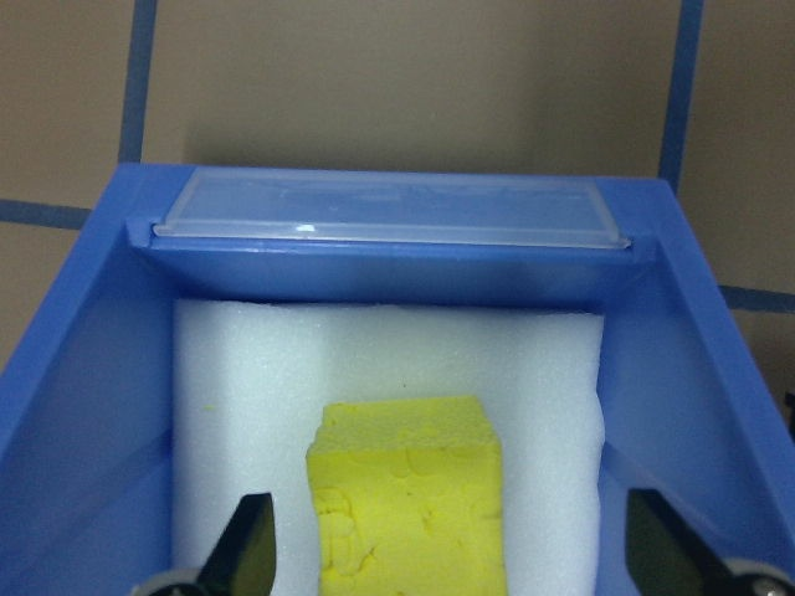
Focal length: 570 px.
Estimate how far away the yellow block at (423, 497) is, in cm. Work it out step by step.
Physical size ≈ 5.5 cm
Endpoints: (313, 502), (501, 495)
Size in pixels = √((501 − 313)² + (502 − 495)²) = 188 px
Depth = focal length × physical size ÷ size in pixels = 570 × 5.5 ÷ 188 = 16.7 cm
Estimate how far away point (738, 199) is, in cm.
25.6
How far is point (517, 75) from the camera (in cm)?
25.3
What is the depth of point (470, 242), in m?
0.189
